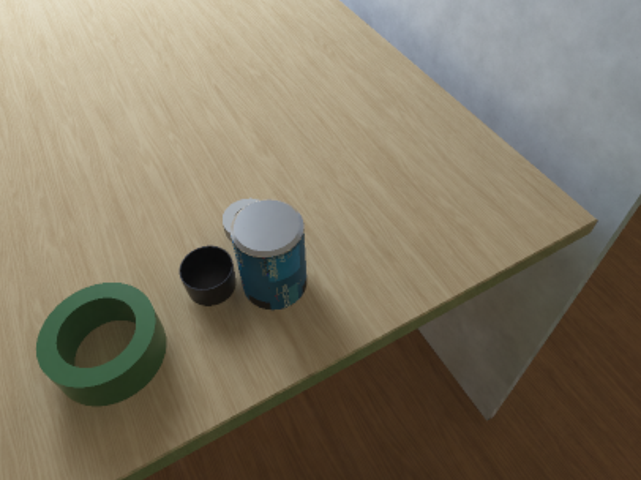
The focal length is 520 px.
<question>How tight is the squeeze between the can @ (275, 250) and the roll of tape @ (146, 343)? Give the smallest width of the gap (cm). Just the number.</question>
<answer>9</answer>
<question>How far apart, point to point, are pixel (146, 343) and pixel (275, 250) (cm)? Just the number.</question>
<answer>16</answer>
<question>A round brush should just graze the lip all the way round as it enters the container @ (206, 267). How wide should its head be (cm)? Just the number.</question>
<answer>6</answer>
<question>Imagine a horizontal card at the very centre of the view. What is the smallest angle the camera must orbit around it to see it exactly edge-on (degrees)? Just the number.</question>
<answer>53</answer>
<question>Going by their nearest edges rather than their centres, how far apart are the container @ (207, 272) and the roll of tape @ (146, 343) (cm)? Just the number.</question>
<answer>4</answer>
